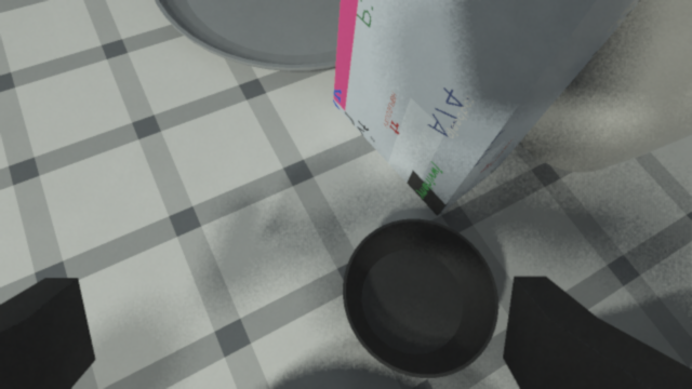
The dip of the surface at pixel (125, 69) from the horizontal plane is 0°.
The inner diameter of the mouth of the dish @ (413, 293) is 52 mm.
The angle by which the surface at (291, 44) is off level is 0°.
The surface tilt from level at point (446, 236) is 67°.
